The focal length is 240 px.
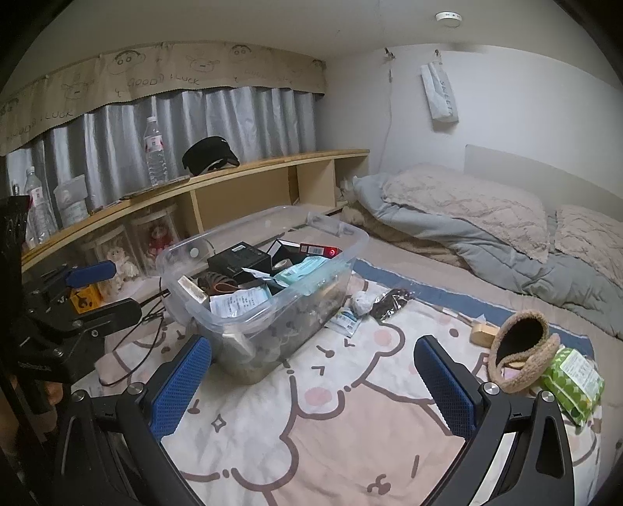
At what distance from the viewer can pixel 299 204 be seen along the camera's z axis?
1.29m

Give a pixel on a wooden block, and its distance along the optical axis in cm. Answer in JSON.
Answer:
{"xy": [483, 333], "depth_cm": 39.4}

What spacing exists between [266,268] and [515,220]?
30.65 inches

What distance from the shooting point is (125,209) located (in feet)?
1.60

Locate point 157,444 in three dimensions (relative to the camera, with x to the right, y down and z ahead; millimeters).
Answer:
(-44, 50, 43)

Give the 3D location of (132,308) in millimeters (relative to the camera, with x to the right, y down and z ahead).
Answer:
(-117, 27, 121)

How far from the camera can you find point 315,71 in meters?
1.11

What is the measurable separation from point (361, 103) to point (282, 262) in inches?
46.42

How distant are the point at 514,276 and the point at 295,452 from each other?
0.75 meters

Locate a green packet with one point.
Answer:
[572, 378]

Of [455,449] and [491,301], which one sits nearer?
[455,449]

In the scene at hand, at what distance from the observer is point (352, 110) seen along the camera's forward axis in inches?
47.01

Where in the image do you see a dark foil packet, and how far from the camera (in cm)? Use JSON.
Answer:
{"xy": [391, 302], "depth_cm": 55.1}

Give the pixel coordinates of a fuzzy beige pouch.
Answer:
[522,350]

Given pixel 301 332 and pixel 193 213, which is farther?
pixel 193 213

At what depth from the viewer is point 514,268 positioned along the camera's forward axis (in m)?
0.56

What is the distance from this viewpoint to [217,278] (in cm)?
42.3

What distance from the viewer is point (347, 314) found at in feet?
1.79

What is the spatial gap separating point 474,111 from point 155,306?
1.50 m

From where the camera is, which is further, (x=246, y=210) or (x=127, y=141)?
(x=246, y=210)

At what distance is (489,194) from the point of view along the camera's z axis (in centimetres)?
67.6

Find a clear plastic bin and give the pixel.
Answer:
(273,335)
